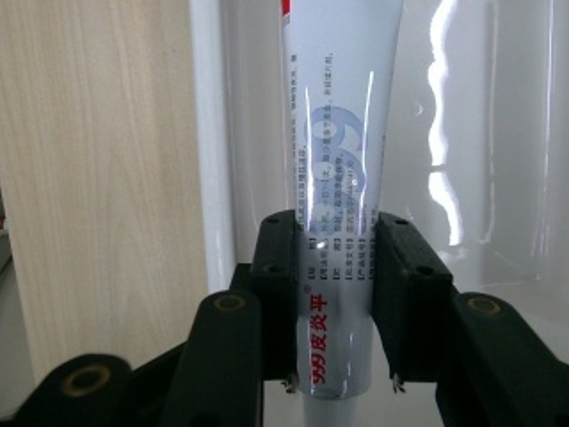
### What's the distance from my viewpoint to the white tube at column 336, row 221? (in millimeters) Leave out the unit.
85

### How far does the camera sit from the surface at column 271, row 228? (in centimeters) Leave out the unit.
9.3

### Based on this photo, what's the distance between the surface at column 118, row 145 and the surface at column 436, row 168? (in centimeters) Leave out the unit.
18.4

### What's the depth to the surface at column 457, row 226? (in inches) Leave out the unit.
8.9

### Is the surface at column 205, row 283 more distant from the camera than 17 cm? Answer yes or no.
yes

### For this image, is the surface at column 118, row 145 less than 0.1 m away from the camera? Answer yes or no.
no

